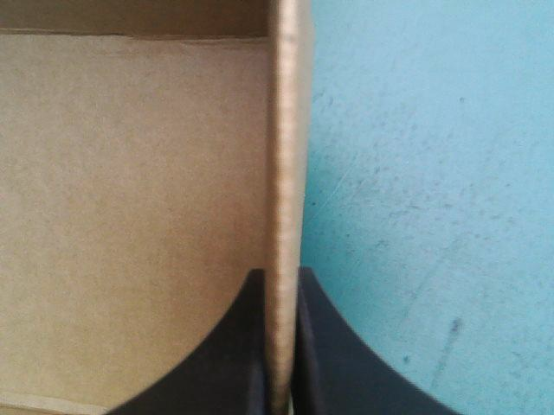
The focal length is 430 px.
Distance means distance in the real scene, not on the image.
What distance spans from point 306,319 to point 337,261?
0.655 feet

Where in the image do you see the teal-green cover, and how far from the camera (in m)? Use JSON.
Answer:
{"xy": [432, 173], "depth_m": 0.280}

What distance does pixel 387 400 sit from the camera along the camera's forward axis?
0.206 feet

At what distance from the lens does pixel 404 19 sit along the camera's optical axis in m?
0.283

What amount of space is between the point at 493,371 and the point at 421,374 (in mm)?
44

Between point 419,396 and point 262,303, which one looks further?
point 262,303

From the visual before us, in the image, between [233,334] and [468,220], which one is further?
[468,220]

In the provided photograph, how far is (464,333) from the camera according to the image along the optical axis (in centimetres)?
27.4

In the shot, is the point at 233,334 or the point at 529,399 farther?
the point at 529,399

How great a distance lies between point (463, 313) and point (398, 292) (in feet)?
0.136

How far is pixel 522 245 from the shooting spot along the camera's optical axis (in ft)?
0.891

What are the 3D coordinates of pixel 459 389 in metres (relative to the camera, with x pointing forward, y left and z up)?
(0.272, -0.115, -0.128)

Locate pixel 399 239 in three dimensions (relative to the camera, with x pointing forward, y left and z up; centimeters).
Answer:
(28.1, -8.1, -3.4)

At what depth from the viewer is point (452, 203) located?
10.94 inches

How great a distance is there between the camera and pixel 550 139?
27.1 centimetres

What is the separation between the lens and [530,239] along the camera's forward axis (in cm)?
27.1

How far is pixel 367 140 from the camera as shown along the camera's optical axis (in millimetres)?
286

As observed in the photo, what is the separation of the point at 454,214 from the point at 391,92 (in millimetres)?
90
